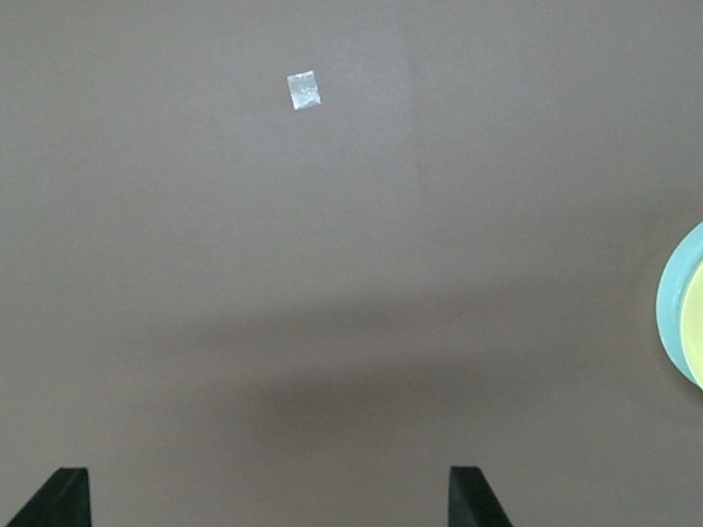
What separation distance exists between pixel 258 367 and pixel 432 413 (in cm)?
16.7

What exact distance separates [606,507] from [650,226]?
0.27 metres

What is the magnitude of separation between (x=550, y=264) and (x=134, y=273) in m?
0.38

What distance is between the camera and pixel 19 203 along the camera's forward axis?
0.54m

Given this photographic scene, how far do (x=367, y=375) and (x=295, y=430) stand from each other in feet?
0.29

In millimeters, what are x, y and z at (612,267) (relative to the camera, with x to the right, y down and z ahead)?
(231, 3, 556)

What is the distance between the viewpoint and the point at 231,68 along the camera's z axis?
0.52m

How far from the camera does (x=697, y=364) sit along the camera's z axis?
1.786ft

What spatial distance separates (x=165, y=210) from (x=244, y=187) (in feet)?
0.25

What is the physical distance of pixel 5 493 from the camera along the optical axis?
0.58m

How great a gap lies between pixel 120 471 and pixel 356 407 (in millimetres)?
241

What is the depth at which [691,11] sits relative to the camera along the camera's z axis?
522mm

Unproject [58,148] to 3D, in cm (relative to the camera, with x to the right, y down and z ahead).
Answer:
(-26.7, -10.5, 53.3)

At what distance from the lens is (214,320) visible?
55.9 centimetres

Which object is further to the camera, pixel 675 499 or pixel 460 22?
pixel 675 499

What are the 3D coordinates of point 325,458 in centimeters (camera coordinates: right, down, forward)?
(-2.5, 18.6, 58.0)

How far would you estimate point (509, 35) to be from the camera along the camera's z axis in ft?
1.72

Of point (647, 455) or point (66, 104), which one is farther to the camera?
point (647, 455)

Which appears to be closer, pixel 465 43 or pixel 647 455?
pixel 465 43

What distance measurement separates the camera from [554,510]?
589 millimetres

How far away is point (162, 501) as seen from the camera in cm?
58.7
